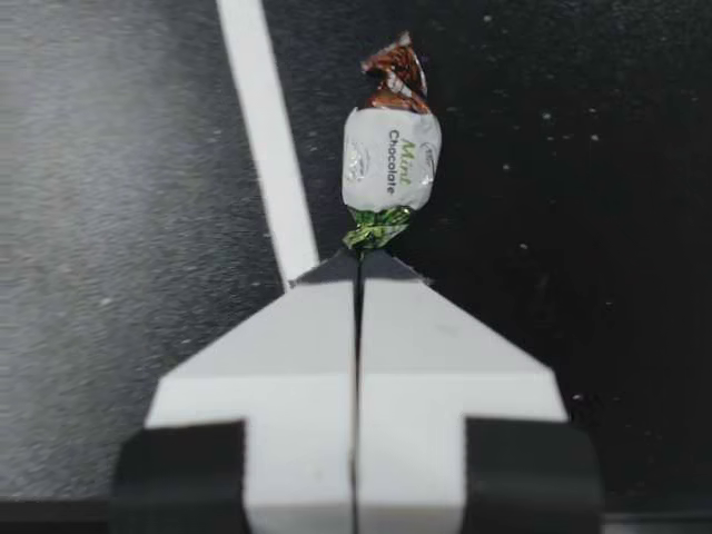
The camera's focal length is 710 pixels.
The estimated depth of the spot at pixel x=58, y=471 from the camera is 18.0 cm.
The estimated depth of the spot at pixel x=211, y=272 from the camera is 17.0 cm.
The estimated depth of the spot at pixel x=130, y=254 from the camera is 17.1 cm.
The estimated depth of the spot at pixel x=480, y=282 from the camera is 16.6 cm.
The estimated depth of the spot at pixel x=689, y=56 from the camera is 15.6 cm.
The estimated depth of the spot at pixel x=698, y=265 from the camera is 16.3 cm.
